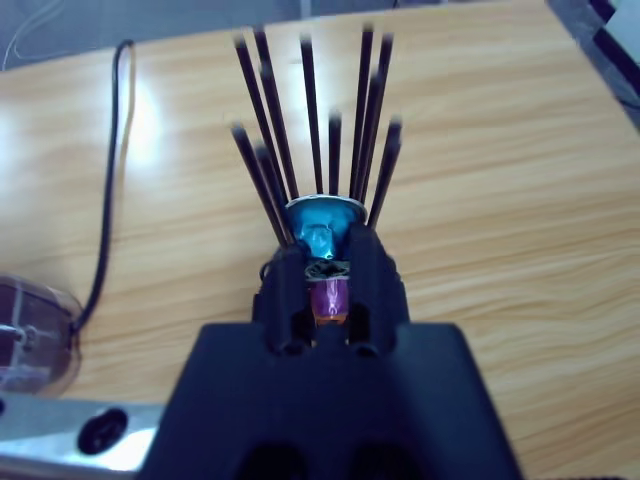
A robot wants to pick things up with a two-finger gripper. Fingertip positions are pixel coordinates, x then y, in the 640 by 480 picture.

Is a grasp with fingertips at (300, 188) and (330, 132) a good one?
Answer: No

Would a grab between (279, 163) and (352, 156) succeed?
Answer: Yes

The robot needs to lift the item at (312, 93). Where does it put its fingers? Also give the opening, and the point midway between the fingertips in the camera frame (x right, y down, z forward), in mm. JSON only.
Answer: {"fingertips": [[291, 148], [336, 146]], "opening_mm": 28, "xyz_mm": [-9, -65, 182]}

